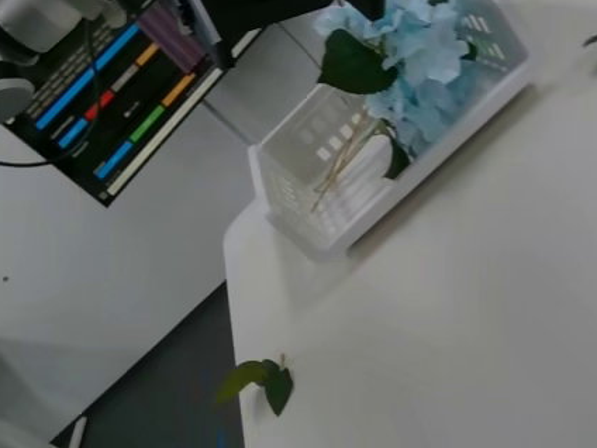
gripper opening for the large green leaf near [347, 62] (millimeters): 54
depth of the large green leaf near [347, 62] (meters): 0.59
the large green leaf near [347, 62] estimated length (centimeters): 8
